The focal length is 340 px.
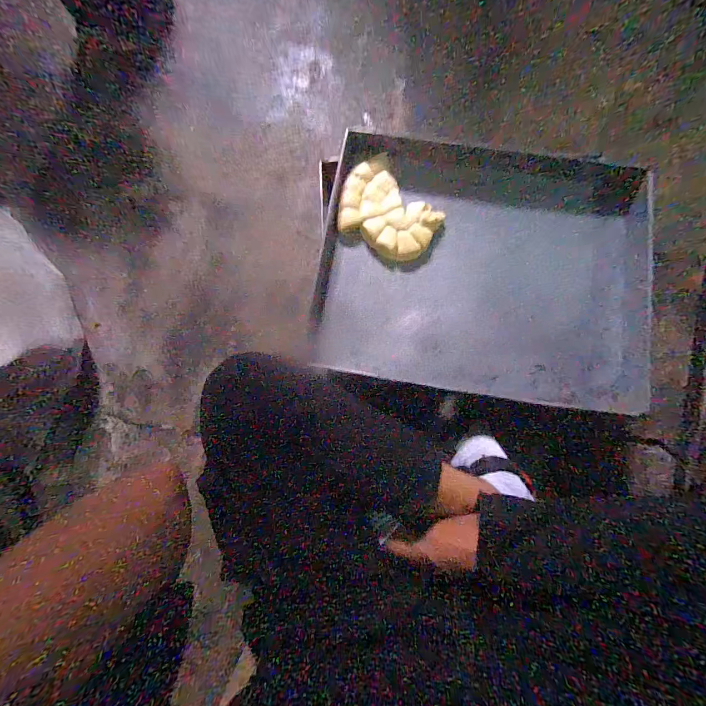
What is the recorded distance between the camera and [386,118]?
0.657 meters

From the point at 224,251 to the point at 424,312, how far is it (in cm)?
39.3

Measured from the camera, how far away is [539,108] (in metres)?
0.557

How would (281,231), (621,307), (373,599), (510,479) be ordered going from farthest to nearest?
(281,231), (621,307), (510,479), (373,599)

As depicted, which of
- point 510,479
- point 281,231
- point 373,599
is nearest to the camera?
point 373,599

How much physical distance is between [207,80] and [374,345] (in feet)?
2.092

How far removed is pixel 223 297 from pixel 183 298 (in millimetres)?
70

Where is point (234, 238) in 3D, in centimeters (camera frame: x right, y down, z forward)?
(-22.7, -21.9, 64.6)

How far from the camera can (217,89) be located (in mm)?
676

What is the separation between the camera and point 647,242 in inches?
20.72

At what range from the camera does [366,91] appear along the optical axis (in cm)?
65.8

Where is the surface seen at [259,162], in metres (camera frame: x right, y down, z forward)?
(-0.183, -0.373, 0.660)

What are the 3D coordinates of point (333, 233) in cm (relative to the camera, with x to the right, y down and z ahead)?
(-3.2, -20.2, 56.8)

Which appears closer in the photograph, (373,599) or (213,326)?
(373,599)

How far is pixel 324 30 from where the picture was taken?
26.31 inches

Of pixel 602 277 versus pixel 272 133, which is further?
pixel 272 133

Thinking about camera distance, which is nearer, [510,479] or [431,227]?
[510,479]

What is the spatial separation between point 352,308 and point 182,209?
0.377 metres

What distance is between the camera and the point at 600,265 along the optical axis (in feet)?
1.832

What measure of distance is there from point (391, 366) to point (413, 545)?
0.856 ft

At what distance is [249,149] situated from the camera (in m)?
0.662

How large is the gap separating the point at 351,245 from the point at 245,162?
29.6 centimetres

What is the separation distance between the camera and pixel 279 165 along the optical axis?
2.160 feet
